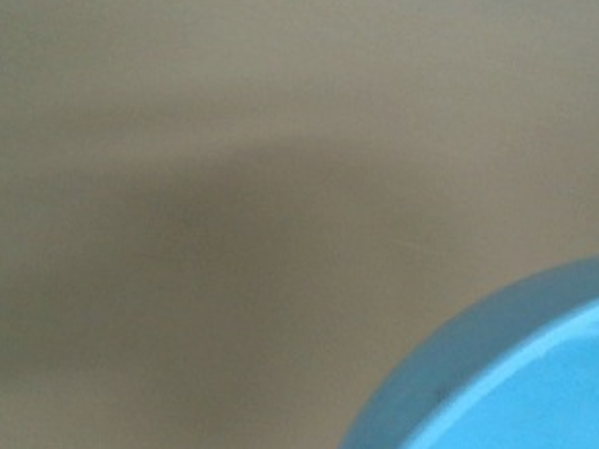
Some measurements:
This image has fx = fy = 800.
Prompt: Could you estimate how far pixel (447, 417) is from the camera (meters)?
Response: Looks like 0.105 metres.

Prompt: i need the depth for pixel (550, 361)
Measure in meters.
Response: I'd estimate 0.150 metres.

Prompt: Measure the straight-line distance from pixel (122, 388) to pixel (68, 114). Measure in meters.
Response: approx 0.111 metres

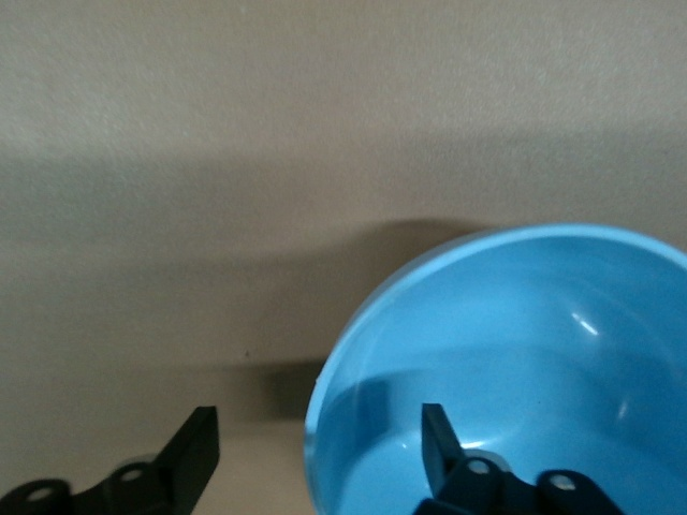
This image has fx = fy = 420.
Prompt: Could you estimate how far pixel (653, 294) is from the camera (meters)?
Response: Looks like 0.126 metres.

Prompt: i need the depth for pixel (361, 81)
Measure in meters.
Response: I'd estimate 0.143 metres.

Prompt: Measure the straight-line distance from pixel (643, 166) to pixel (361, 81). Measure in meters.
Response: approx 0.110 metres

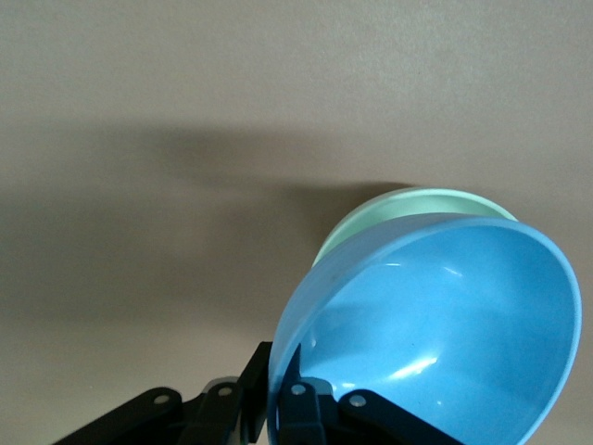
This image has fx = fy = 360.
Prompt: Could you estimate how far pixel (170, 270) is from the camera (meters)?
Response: Looks like 0.261 metres.

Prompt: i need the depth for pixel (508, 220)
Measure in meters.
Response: I'd estimate 0.121 metres.

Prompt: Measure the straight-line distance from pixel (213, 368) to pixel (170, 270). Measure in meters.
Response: approx 0.095 metres

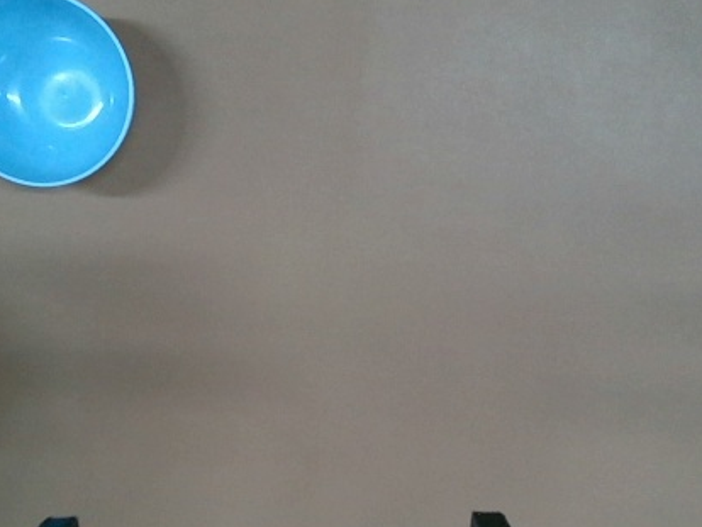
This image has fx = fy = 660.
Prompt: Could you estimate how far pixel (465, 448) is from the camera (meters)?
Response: Looks like 0.575 metres.

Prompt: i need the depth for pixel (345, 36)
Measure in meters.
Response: I'd estimate 0.508 metres.

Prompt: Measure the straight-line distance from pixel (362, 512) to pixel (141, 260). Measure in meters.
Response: approx 0.293 metres

